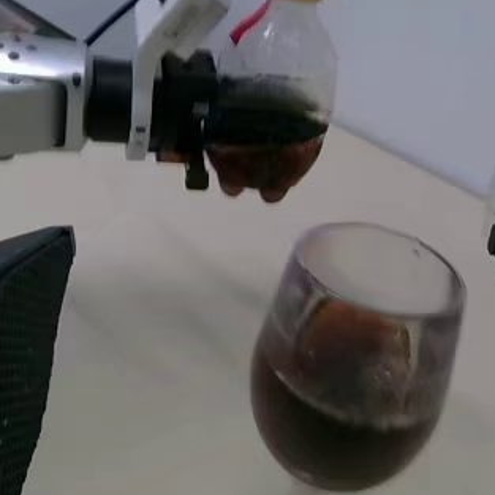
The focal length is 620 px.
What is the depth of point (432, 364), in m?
0.19
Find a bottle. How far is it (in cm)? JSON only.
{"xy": [268, 122], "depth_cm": 33.0}
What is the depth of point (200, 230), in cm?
56.0
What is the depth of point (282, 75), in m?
0.32
